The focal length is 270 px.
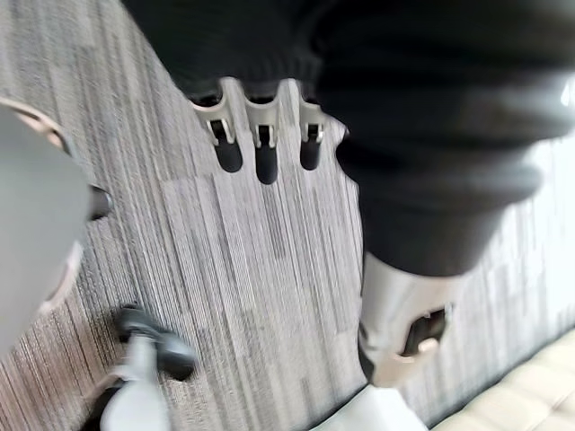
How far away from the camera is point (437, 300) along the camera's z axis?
0.071 m

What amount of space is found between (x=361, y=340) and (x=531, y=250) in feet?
4.612

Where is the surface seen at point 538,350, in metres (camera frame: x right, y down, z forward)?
(1.037, 0.546, 1.169)

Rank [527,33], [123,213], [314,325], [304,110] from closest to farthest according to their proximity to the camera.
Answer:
[527,33] → [304,110] → [123,213] → [314,325]

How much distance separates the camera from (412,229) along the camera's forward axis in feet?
0.196

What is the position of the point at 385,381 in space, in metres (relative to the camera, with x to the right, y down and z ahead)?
(0.031, 0.055, 0.096)

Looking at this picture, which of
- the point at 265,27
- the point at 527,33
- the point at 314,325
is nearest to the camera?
the point at 527,33

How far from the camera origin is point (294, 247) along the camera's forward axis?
0.674m

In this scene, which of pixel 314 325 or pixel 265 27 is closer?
pixel 265 27

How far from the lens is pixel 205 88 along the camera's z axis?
0.318 ft

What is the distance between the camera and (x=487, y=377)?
1.075m

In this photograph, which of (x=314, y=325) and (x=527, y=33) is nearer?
(x=527, y=33)

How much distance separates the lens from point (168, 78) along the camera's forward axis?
528 millimetres

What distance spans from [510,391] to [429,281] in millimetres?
1228

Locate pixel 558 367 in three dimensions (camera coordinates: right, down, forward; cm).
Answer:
(93.4, 51.6, 96.8)

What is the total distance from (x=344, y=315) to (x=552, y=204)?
110.7cm

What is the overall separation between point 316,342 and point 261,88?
729 millimetres

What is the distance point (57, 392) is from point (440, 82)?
0.704 metres

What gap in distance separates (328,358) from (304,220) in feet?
1.274

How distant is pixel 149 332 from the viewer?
52.6 centimetres

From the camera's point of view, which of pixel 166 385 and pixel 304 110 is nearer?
pixel 304 110

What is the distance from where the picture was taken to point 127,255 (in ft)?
1.707

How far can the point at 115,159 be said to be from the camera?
1.646ft
